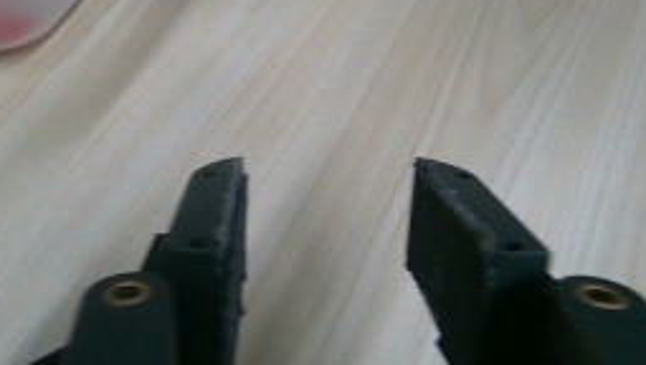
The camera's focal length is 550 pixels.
What's the distance to the surface at [209, 272] from the camera position in mm? Answer in a sentence.
Answer: The surface at [209, 272] sits 75 mm from the camera.
Would you say the surface at [1, 310] or the surface at [604, 125] is farther from the camera? Answer in a sentence.
Answer: Of the surface at [1, 310] and the surface at [604, 125], the one with the larger depth is the surface at [604, 125].
From the camera's point of view, how much farther is the surface at [462, 110] than the surface at [16, 3] in mm? Answer in a sentence.
Answer: Behind the surface at [16, 3], at a greater camera distance, sits the surface at [462, 110], by 47 mm.
